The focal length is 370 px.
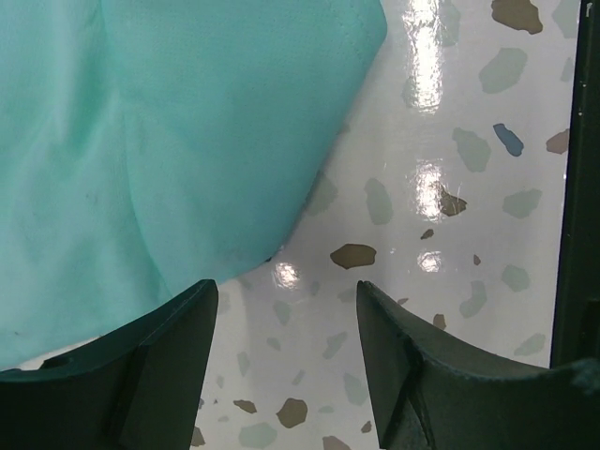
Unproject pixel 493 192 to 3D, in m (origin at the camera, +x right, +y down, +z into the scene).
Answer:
(0.080, -0.015, 0.155)

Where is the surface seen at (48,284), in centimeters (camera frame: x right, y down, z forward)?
(-13.7, 3.0, 19.1)

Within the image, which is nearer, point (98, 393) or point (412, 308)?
point (98, 393)

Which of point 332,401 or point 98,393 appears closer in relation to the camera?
point 98,393

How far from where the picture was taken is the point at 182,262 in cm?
17.9

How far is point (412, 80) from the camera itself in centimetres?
14.5

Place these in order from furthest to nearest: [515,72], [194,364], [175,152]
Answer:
[175,152], [515,72], [194,364]

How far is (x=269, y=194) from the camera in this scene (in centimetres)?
16.3

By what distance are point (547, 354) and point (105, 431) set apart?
0.19m

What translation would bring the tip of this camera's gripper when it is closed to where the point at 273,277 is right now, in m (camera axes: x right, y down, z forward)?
(-0.008, -0.001, 0.029)

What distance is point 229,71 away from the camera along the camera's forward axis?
0.482ft

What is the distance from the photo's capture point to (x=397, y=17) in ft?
0.46

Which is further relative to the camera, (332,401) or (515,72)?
(332,401)

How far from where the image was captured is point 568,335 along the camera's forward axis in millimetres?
168

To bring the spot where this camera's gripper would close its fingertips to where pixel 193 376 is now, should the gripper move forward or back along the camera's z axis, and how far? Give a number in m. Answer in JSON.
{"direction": "back", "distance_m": 0.033}

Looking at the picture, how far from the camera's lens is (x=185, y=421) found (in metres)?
0.11

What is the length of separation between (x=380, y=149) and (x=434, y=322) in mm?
87

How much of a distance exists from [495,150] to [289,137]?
0.09m

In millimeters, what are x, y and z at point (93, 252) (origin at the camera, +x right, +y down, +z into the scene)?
(-108, 12, 183)

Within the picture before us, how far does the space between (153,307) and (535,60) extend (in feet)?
0.67

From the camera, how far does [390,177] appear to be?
15.7 cm

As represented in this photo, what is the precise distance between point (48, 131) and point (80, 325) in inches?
4.03

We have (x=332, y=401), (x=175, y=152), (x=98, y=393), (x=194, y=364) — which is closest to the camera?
(x=98, y=393)

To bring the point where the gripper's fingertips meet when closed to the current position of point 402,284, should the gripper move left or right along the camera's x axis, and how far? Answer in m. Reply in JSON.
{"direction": "right", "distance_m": 0.053}

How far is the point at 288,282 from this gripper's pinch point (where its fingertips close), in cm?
2.9

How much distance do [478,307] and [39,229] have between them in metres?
0.22

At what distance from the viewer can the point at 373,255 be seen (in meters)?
0.17
